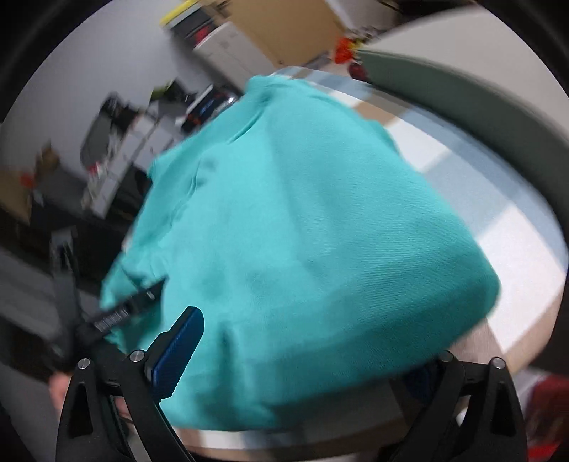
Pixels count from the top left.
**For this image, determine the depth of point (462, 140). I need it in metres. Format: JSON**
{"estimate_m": 0.130}

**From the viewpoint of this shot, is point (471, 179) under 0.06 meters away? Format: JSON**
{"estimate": false}

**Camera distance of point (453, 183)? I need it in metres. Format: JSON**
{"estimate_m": 0.128}

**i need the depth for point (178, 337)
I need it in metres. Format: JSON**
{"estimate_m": 0.077}

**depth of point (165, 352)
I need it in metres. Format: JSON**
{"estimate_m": 0.067}

